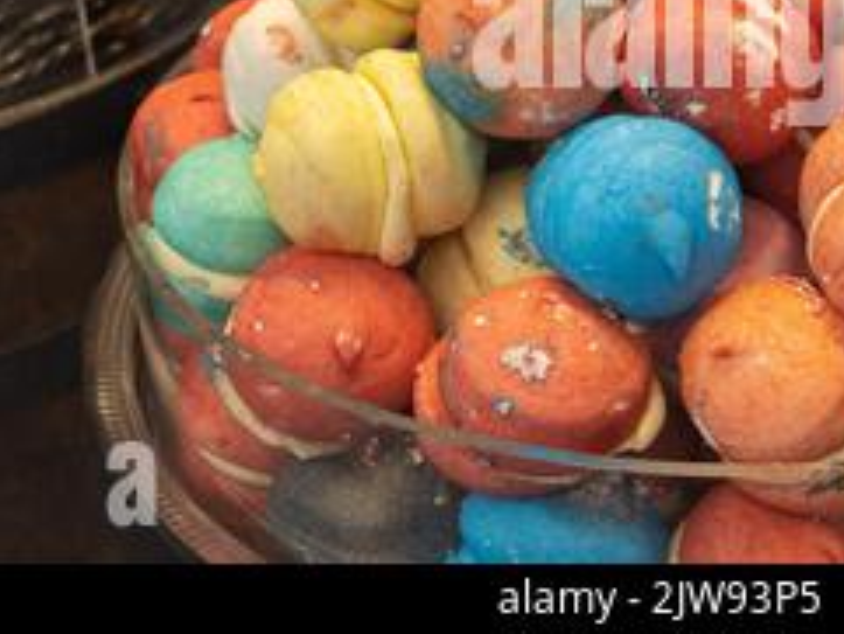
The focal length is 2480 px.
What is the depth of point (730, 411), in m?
0.53
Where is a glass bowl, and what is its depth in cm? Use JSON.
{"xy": [414, 506], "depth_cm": 55.5}
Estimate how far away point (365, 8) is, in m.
0.61
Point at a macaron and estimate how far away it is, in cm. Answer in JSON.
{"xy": [537, 387], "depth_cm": 53.5}
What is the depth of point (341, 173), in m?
0.57
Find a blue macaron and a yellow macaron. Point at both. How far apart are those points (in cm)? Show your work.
Blue macaron: pixel (565, 527), depth ≈ 53.9 cm
Yellow macaron: pixel (365, 159), depth ≈ 56.7 cm
Gap in the image plane ≈ 9.2 cm
Depth gap = 56.7 − 53.9 = 2.8 cm
Distance = √(gap in the image plane² + depth gap²) = √(9.2² + 2.8²) = 9.6 cm
